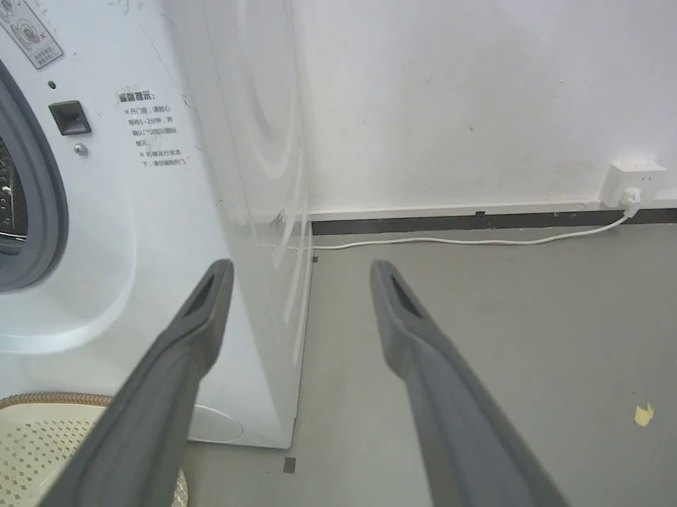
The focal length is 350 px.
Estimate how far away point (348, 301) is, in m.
0.717
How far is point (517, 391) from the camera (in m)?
0.523
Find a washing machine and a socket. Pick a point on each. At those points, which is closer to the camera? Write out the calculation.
Washing machine: pixel (123, 180), depth ≈ 23.4 cm
Socket: pixel (630, 174), depth ≈ 69.4 cm
Comparison: 23.4 < 69.4
Answer: washing machine
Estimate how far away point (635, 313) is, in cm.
59.6
